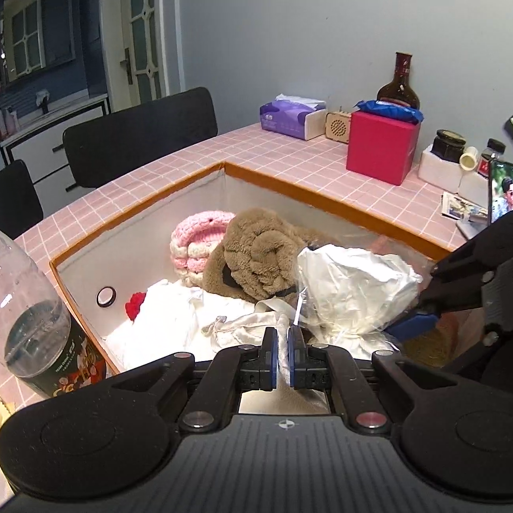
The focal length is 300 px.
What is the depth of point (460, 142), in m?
0.457
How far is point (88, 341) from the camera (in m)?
0.154
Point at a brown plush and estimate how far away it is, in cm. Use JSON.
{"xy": [259, 248], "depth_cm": 23.3}
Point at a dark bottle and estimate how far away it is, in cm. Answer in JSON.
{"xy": [397, 91], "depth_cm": 49.7}
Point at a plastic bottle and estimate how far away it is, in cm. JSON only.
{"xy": [48, 328], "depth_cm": 11.7}
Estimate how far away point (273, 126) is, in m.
0.689
